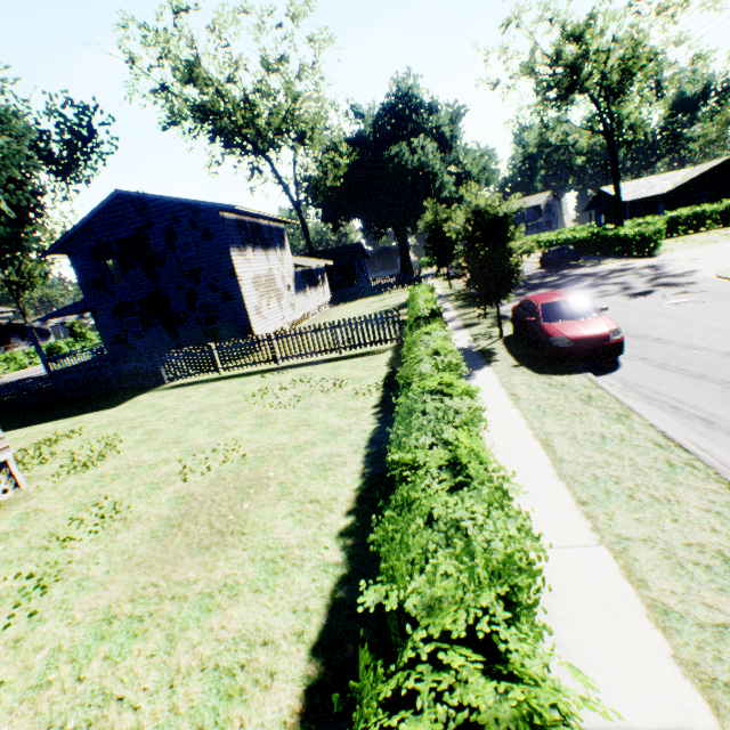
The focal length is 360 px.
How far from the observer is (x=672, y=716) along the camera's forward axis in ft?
9.06

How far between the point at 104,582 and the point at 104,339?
872 inches

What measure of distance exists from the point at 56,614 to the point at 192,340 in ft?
62.2

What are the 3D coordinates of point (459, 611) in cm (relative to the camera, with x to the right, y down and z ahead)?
(54, 141, 209)

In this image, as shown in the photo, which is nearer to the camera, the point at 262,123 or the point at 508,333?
the point at 508,333

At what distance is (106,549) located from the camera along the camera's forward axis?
640cm

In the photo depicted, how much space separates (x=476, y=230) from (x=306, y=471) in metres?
10.1

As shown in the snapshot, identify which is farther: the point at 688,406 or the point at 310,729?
the point at 688,406

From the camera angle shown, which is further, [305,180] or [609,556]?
[305,180]

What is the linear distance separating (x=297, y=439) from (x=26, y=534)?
18.7ft

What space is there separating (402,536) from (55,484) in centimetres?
1070

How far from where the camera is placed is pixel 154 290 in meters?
21.7

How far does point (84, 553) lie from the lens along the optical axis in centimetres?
640

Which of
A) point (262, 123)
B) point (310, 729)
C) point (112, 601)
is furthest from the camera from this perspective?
point (262, 123)

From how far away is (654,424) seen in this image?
21.0 feet

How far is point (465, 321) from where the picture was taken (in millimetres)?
18000

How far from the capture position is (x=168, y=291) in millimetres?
21641

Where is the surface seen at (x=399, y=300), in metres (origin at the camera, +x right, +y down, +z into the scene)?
(3.13, -5.80, 32.88)

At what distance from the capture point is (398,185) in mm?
50625

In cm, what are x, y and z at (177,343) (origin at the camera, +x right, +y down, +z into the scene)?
(-1161, -131, 2258)

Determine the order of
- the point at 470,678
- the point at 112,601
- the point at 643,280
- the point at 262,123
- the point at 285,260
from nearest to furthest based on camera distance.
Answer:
the point at 470,678
the point at 112,601
the point at 643,280
the point at 285,260
the point at 262,123

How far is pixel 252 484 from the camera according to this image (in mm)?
7492

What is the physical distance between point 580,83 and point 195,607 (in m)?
43.4
